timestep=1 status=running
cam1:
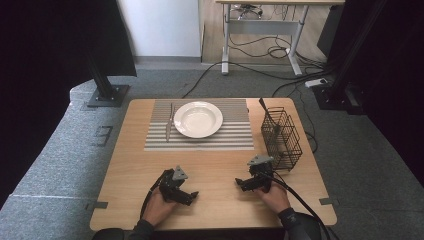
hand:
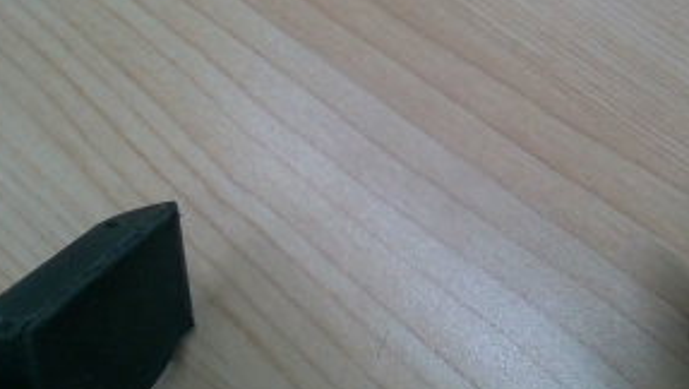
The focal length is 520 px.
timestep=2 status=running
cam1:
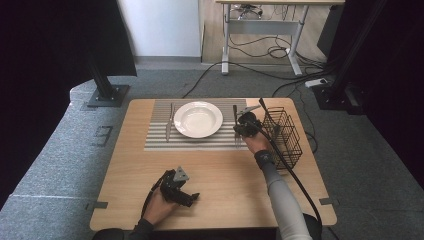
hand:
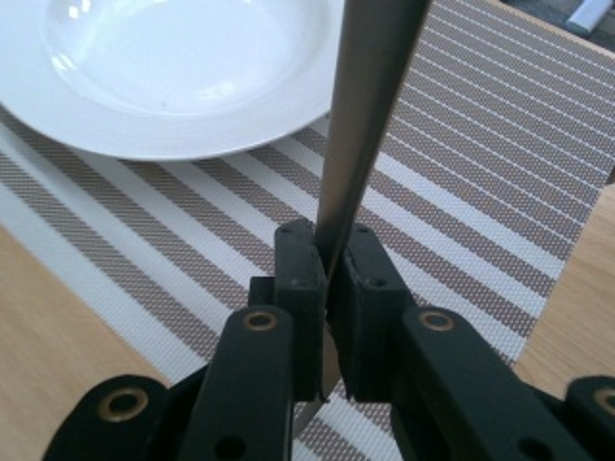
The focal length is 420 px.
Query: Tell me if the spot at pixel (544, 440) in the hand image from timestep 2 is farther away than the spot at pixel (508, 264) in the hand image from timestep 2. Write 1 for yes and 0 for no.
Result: 0
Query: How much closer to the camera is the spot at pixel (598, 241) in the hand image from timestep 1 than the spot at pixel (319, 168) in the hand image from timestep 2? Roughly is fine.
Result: 0.12 m
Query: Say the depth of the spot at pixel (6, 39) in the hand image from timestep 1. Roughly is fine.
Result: 0.13 m
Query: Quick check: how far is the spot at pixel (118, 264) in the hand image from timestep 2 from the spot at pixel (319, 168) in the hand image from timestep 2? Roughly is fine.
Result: 0.11 m
